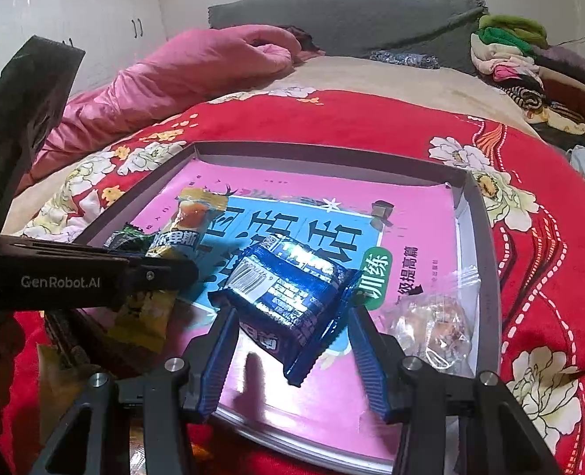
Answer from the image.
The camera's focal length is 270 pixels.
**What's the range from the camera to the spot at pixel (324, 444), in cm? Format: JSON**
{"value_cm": 9.3}

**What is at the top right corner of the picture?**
It is a stack of folded cloths or clothes.

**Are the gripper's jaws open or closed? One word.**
Open

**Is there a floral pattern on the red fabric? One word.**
Yes

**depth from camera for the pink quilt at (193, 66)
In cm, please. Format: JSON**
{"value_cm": 59.6}

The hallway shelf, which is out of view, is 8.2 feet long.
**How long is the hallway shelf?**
The hallway shelf is 8.2 feet long.

